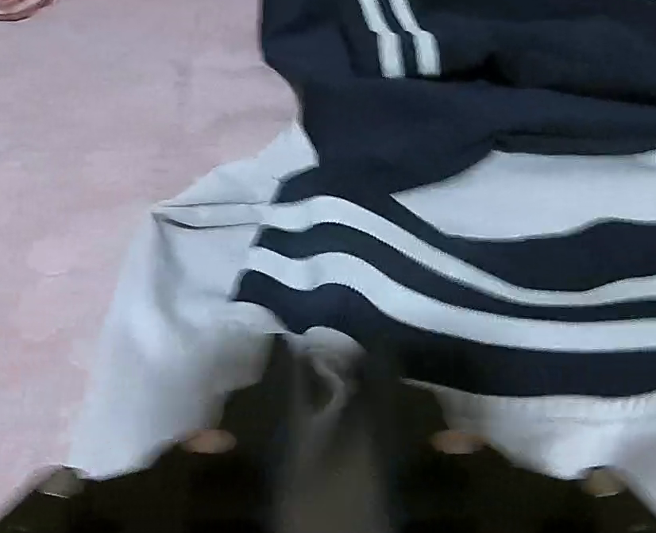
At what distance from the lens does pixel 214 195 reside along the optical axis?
17.6 cm

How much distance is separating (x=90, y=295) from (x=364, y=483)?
0.379 feet

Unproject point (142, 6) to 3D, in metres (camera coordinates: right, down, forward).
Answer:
(-0.176, -0.241, 0.390)

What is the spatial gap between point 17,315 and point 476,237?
6.71 inches

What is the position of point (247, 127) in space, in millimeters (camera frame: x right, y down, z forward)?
(-40, -69, 234)

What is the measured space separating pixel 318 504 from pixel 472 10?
0.956 feet

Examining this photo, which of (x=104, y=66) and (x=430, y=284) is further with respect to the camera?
(x=104, y=66)

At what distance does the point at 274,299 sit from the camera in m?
0.143

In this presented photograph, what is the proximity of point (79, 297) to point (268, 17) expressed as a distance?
8.99 inches

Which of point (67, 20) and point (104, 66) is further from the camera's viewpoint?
point (67, 20)

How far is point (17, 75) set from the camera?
31.2cm

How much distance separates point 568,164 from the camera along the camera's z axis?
19.3 centimetres

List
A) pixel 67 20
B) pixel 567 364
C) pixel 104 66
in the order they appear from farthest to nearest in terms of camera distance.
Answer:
1. pixel 67 20
2. pixel 104 66
3. pixel 567 364

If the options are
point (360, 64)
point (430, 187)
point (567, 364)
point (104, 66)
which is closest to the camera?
point (567, 364)

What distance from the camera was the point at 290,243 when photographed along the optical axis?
0.507 feet

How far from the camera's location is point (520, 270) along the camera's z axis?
146 mm

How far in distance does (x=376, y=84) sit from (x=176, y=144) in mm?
101

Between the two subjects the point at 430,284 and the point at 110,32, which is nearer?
the point at 430,284

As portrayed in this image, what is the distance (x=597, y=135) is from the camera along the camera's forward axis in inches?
7.85

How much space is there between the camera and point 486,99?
0.677ft

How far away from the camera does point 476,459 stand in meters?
0.075

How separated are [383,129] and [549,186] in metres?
0.074

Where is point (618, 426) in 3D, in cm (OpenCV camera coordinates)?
(7.6, 4.4, 10.8)
